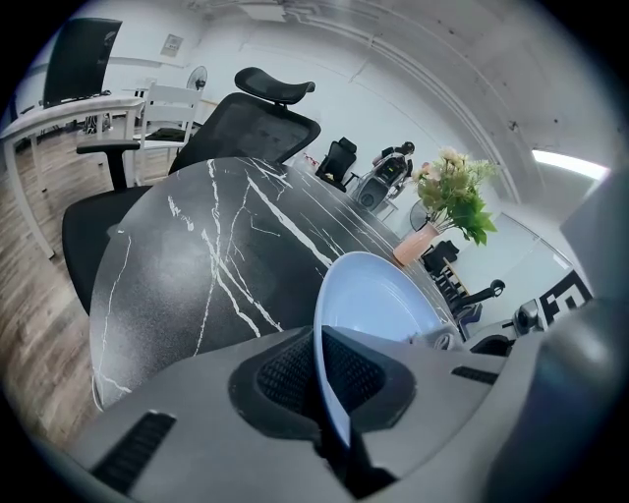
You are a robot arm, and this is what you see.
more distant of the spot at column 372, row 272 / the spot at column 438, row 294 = The spot at column 438, row 294
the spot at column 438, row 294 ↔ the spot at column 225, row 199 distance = 67.5 cm
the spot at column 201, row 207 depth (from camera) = 13.5 cm
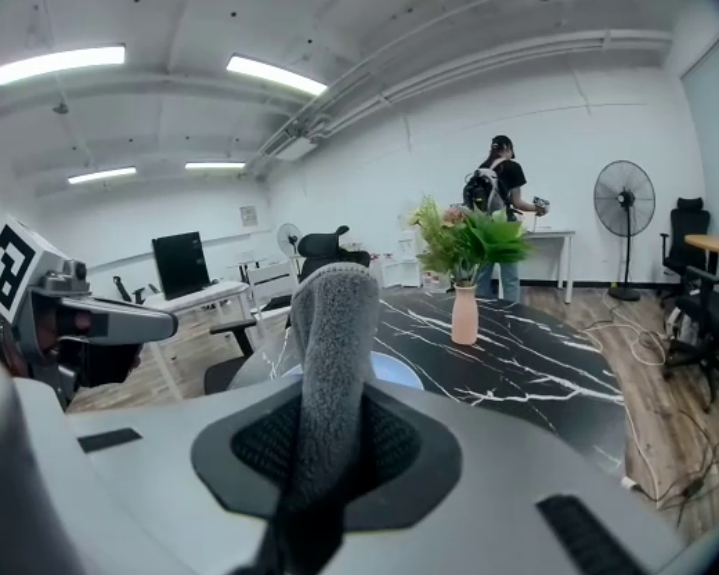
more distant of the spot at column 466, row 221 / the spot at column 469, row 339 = The spot at column 469, row 339
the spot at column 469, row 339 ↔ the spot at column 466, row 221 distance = 24.6 cm
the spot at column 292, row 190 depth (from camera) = 450.9 cm
